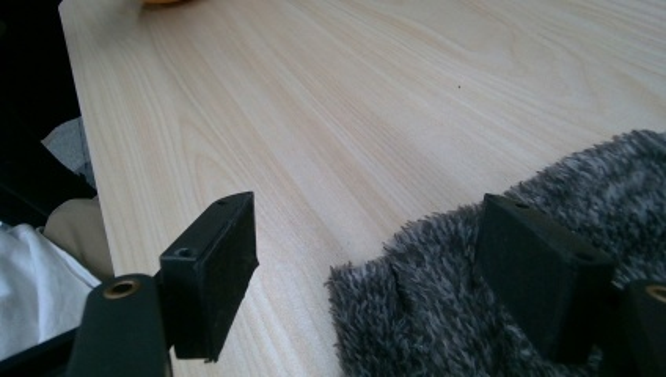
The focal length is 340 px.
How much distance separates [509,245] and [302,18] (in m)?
0.23

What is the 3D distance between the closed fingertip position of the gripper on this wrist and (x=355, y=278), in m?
0.02

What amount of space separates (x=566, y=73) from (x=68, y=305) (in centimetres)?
34.5

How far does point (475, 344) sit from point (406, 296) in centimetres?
2.9

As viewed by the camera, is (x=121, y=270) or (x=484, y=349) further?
(x=121, y=270)

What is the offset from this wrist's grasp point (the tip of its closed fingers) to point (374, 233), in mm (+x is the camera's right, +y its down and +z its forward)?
(9, 13, 37)

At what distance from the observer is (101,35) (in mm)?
336

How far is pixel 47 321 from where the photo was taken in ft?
0.77

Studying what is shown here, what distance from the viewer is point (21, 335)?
22.4 cm

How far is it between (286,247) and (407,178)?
0.07 m

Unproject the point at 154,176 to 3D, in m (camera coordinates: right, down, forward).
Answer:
(-0.109, -0.007, 0.207)

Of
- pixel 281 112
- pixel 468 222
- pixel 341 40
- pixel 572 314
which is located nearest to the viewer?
pixel 572 314

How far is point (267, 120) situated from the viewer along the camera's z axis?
0.21 metres

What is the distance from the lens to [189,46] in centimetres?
27.8

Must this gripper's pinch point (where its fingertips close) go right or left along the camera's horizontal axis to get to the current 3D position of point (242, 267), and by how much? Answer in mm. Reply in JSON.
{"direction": "left", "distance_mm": 32}

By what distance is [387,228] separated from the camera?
0.490 ft

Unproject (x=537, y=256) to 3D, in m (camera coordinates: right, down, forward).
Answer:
(0.041, 0.014, 0.068)

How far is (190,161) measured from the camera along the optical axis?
206 mm

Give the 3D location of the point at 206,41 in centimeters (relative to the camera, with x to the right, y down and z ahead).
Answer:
(-10.2, -11.8, 27.4)

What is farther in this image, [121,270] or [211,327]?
[121,270]

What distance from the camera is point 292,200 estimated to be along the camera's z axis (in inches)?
6.71

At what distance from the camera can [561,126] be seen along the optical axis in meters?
0.15

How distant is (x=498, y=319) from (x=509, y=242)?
0.129 ft

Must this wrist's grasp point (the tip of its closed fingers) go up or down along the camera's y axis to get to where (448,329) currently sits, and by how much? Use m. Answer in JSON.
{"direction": "down", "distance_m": 0.033}

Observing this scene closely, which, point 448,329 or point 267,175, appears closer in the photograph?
point 448,329

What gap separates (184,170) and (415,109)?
137mm

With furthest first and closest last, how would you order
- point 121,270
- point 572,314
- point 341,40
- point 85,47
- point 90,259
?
point 85,47 > point 90,259 > point 341,40 > point 121,270 > point 572,314
